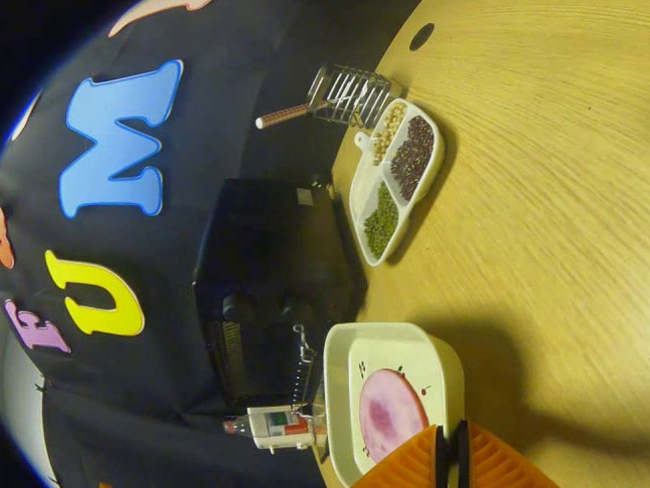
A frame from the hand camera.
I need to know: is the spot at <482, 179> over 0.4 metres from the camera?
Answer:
No
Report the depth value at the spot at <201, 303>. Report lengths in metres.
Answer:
Approximately 0.325 metres.
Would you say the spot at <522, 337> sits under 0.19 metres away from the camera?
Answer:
Yes
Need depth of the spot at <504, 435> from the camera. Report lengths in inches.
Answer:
I'd estimate 5.2 inches.
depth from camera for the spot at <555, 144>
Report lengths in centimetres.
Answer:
Looks like 12.9 centimetres.
